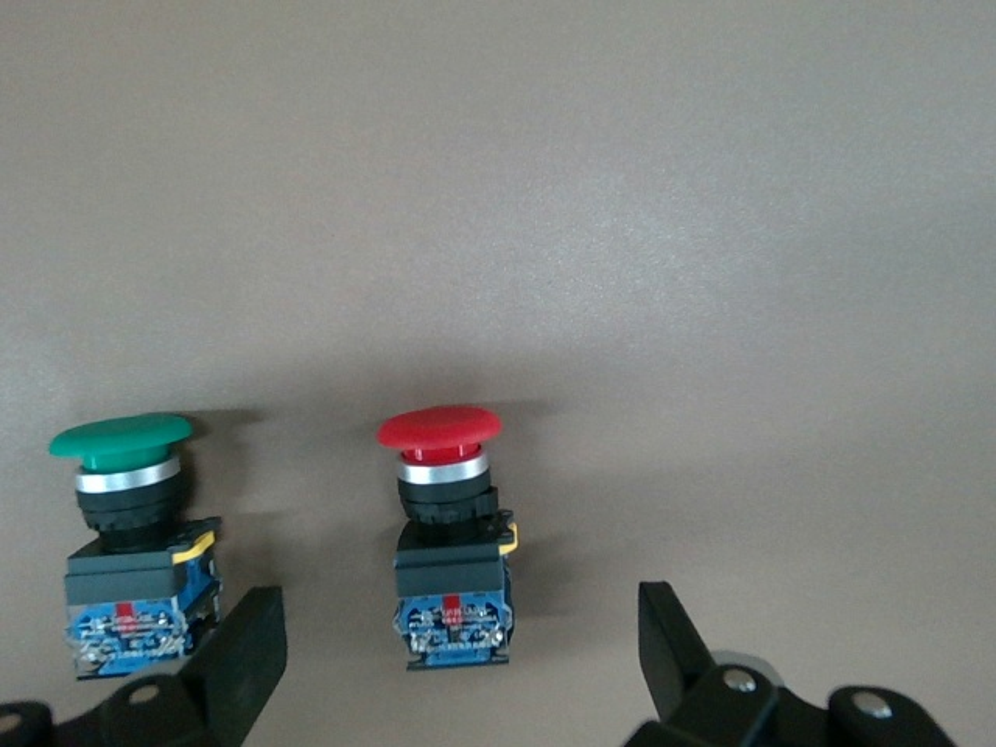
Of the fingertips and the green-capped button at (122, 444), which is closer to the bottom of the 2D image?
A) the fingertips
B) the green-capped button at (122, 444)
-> A
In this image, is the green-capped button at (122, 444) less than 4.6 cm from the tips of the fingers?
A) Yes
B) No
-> B
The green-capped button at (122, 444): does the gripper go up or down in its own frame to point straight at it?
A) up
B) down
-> A
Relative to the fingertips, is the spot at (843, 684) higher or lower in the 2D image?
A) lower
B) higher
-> A
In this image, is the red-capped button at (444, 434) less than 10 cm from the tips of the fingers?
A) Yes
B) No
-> A
